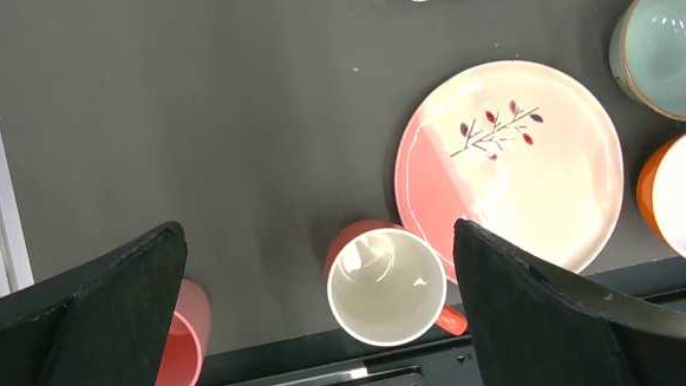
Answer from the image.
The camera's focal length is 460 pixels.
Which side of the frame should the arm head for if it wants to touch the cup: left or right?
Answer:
left
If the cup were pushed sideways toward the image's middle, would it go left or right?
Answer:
right
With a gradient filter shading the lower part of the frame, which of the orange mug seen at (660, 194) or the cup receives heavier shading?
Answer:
the cup
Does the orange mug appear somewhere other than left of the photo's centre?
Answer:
yes
